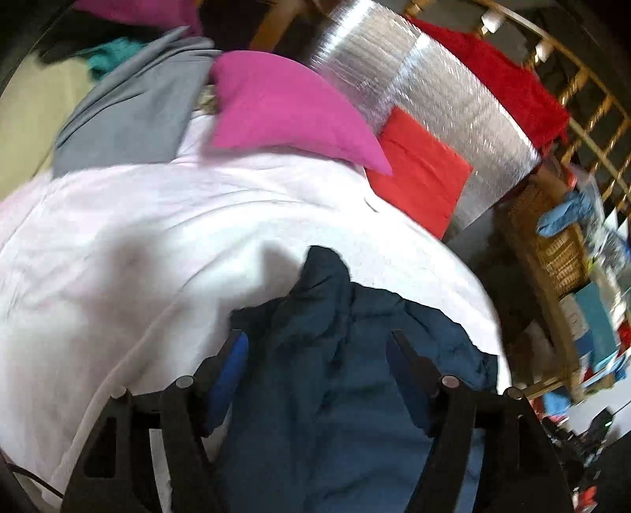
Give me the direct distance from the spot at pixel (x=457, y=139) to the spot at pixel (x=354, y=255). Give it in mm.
749
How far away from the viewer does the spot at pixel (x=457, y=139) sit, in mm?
730
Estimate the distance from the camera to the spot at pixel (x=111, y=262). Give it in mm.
206
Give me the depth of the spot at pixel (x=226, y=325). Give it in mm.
244
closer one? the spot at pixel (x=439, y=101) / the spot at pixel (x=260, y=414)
spot at pixel (x=260, y=414)
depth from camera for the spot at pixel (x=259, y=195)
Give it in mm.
404
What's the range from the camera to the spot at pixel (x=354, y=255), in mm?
439
